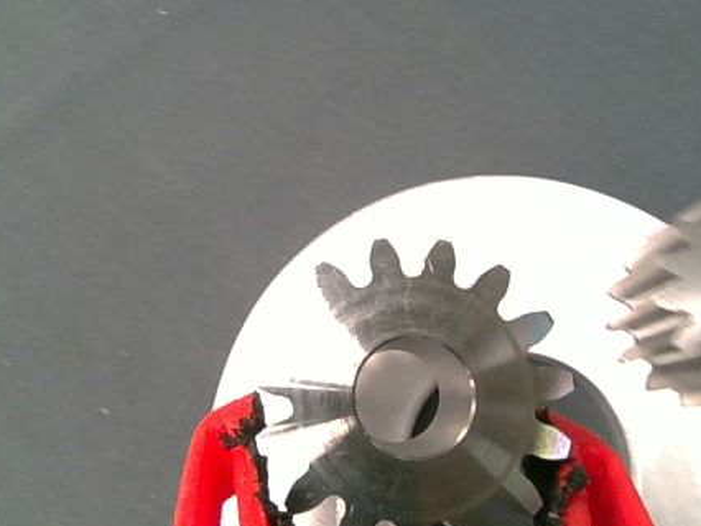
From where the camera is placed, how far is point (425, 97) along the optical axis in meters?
0.169

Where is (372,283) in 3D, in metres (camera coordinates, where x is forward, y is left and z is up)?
(0.085, -0.003, -0.003)

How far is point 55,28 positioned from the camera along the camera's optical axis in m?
0.171

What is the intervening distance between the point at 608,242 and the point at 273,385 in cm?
10.0

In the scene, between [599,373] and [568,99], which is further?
[568,99]

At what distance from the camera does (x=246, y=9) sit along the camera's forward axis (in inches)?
6.86

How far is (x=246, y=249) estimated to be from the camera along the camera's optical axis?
156 millimetres

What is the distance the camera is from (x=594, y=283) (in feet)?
0.487

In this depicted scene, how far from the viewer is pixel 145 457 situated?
14.3cm

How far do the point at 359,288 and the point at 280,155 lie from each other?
0.086m

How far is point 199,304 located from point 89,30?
8.3cm

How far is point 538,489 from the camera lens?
8.2 cm

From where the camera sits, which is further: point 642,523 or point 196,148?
point 196,148

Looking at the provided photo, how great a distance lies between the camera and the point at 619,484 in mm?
77

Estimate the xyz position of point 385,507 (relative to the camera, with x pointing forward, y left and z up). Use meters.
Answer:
(0.078, -0.004, -0.030)

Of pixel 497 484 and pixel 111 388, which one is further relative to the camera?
pixel 111 388

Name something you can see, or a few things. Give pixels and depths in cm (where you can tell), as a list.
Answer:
- shiny round disc (519, 221): 15.3 cm
- planetary gear (420, 403)

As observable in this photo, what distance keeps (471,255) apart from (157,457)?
8.6cm
